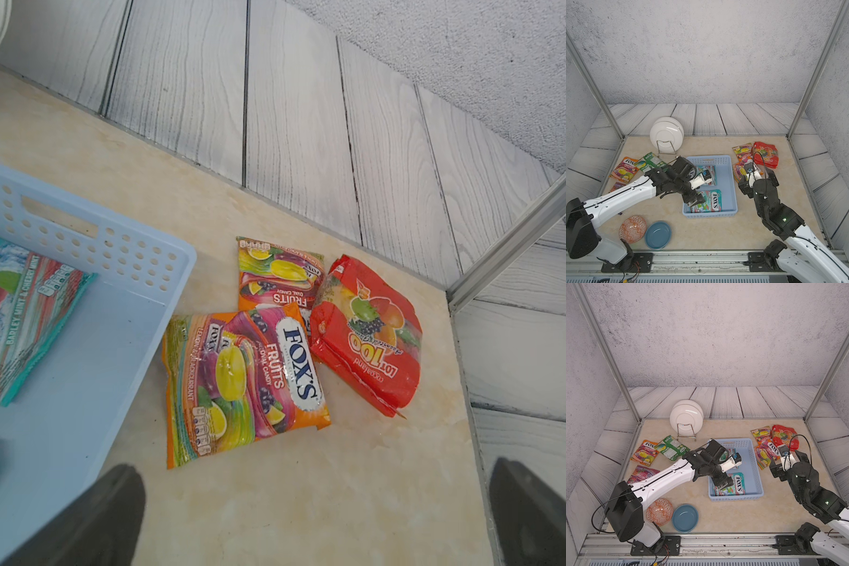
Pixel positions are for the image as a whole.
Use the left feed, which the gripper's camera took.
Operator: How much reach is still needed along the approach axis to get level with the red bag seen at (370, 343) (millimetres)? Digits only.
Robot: 272
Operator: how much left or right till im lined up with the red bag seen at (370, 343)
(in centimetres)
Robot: right: 5.4
